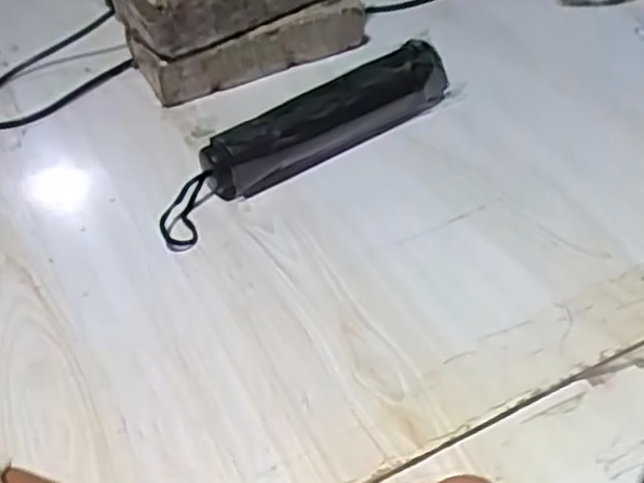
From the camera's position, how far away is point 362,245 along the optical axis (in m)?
0.503

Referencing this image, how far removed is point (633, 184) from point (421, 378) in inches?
10.77

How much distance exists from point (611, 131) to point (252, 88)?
0.344 m

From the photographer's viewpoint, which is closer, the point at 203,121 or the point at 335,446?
the point at 335,446

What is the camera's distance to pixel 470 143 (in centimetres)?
56.9

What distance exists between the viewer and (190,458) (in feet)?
1.283

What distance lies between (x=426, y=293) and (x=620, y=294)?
128mm

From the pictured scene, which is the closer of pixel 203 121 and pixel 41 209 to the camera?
pixel 41 209

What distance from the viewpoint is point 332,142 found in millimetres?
590

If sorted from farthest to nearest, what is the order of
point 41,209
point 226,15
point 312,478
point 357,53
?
point 357,53 > point 226,15 > point 41,209 > point 312,478

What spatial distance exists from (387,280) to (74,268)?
0.234 metres

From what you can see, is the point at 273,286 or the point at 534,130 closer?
the point at 273,286

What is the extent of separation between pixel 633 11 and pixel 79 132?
59.2cm

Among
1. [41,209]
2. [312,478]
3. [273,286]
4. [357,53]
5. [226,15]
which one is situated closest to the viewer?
[312,478]

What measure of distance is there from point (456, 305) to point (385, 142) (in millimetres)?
200

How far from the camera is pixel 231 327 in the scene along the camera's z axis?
0.458 meters

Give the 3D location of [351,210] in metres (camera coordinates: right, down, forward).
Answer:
(0.023, -0.024, 0.535)

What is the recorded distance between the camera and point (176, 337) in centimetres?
45.4

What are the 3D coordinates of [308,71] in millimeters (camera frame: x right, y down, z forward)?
(-14, -178, 723)

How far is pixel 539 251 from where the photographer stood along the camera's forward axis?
0.484 meters

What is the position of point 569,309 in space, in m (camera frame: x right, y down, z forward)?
(0.161, 0.044, 0.450)

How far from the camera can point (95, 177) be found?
590mm

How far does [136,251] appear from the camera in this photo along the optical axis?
0.521 metres
